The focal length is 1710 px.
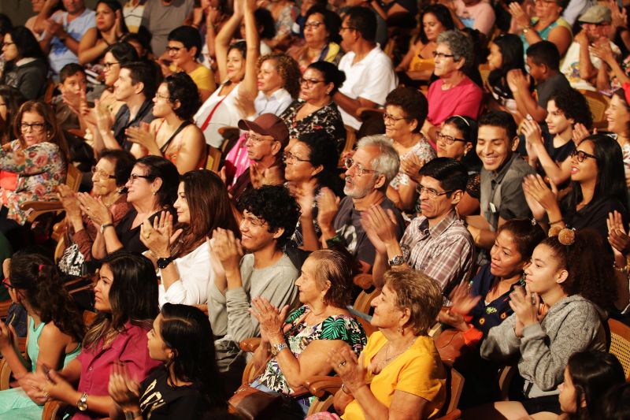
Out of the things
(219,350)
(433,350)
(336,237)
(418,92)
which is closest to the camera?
(433,350)

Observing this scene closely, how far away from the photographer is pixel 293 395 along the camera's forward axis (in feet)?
21.5

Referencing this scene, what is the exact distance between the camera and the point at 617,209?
8.82 metres

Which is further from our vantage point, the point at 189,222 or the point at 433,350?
the point at 189,222

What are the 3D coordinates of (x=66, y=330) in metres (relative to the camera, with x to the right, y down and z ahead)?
(-1.11, 0.54, 7.63)

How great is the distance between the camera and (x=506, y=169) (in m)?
9.77

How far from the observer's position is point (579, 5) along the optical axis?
47.6 ft

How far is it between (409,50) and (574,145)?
196 inches

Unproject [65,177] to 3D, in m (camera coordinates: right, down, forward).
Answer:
(-1.74, -0.23, 11.95)

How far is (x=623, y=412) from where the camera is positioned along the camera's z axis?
184 inches

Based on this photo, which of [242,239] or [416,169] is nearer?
[242,239]

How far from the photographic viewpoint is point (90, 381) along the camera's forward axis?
6.79m

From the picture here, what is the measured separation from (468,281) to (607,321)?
1.24 m

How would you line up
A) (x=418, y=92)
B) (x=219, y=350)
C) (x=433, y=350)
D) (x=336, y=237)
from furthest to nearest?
(x=418, y=92), (x=336, y=237), (x=219, y=350), (x=433, y=350)

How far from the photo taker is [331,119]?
37.1ft

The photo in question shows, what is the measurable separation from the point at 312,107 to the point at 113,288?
15.8ft

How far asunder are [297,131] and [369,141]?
1543 millimetres

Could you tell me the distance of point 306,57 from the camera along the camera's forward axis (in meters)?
14.5

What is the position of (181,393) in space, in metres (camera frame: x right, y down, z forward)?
(-0.45, 0.62, 5.82)

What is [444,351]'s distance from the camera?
677 cm

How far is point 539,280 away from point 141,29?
1145 centimetres

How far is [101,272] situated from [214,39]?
9.35m

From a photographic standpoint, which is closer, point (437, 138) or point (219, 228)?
point (219, 228)
